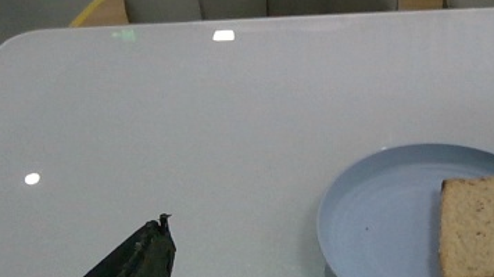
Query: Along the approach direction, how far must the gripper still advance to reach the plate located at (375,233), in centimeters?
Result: Approximately 25 cm.
